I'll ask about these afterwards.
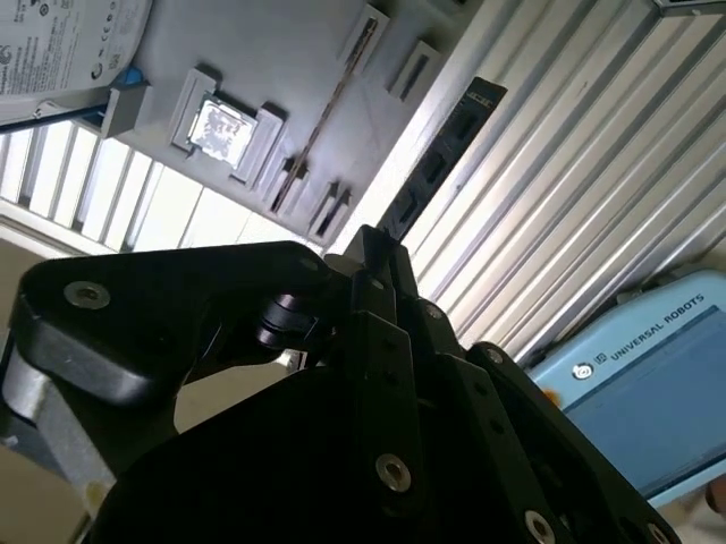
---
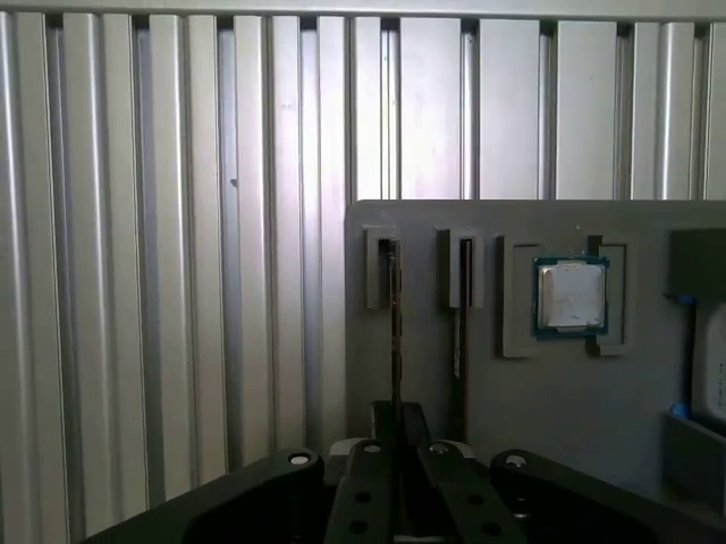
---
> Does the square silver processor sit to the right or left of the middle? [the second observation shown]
right
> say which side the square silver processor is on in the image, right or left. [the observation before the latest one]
left
